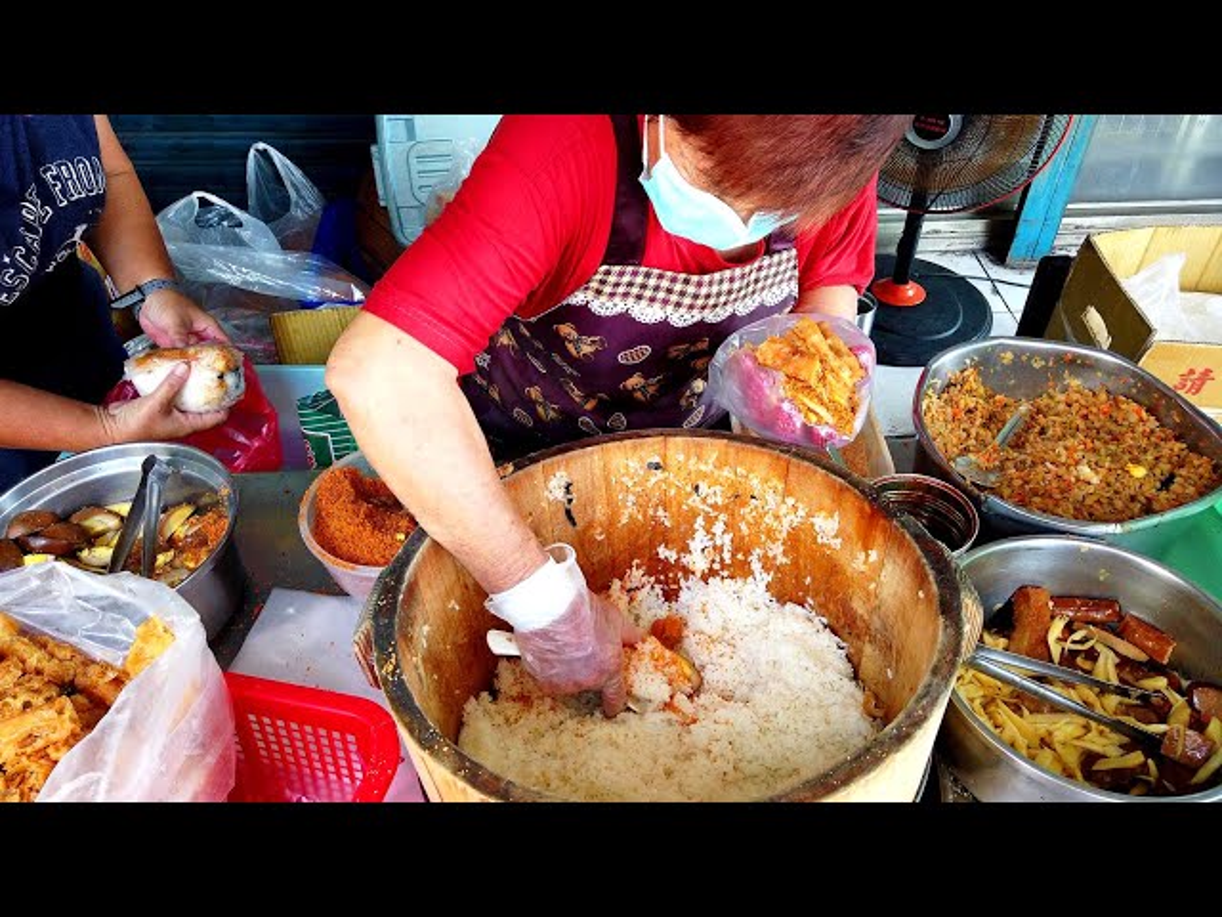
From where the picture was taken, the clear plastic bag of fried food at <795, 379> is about 39.9 in away.
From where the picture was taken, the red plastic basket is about 36.5 in away.
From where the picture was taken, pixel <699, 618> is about 40.0 in away.
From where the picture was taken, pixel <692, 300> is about 40.8 in away.
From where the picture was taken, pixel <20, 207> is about 44.9 in away.
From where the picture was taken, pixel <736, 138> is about 30.1 in away.
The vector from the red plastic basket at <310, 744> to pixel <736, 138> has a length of 23.3 in.
